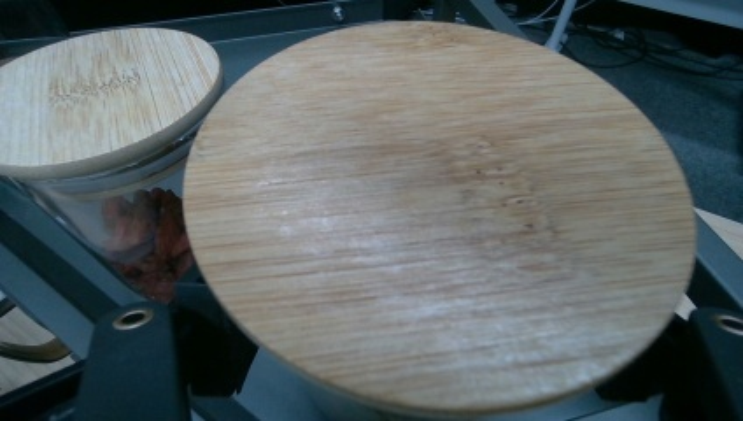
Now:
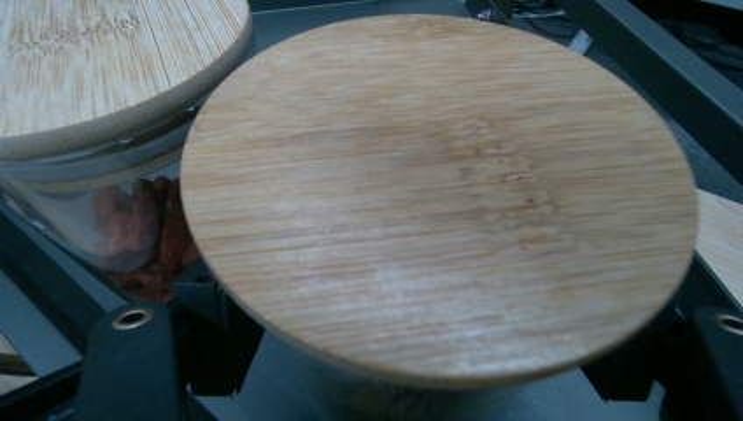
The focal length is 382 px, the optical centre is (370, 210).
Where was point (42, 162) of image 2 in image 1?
[75, 180]
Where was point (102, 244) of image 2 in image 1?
[109, 241]
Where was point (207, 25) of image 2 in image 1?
[188, 81]
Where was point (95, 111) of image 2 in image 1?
[111, 146]
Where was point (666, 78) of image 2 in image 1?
hidden
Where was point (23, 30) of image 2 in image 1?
[58, 85]
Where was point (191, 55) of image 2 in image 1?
[177, 104]
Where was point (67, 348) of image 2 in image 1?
[78, 324]
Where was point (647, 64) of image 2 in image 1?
hidden
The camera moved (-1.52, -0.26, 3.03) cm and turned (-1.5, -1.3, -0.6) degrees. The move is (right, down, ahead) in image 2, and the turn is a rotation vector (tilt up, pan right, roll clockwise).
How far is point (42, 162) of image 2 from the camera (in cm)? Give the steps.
Same point in image 1: (75, 180)
Lens distortion: small
With the camera's turn undone = (75, 180) rotated by (1.5, 1.3, 0.6) degrees = (88, 168)
Disparity in x = 88 - 42 = 46 px
Pixels from centre = 88 - 370 = -282 px
Depth = (focal length × move right - pixels from centre × move ahead) / disparity = (382 × (-1.52) - (-282) × 3.03) / 46 = (-580.64 - (-854.46)) / 46 = 273.82 / 46 = 6.0 cm
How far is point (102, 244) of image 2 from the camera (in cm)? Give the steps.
Same point in image 1: (109, 241)
Lens distortion: small
With the camera's turn undone = (109, 241) rotated by (1.5, 1.3, 0.6) degrees = (122, 228)
Disparity in x = 122 - 102 = 20 px
Pixels from centre = 122 - 370 = -248 px
Depth = (focal length × move right - pixels from centre × move ahead) / disparity = (382 × (-1.52) - (-248) × 3.03) / 20 = (-580.64 - (-751.44)) / 20 = 170.8 / 20 = 8.5 cm
